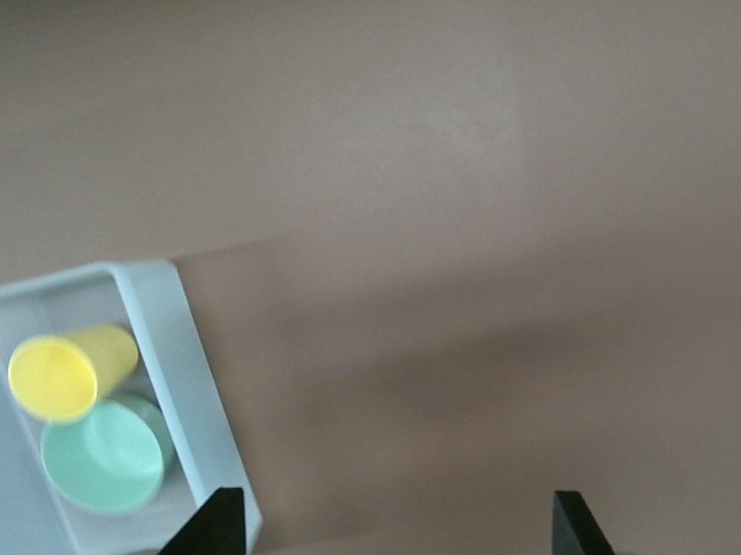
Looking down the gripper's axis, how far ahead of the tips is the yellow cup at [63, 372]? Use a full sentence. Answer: Along the tool axis, the yellow cup at [63, 372] sits beyond the tool tip by 28.0 cm.
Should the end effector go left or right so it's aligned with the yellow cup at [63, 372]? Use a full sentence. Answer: In the photo, the yellow cup at [63, 372] is found to the left of the gripper.
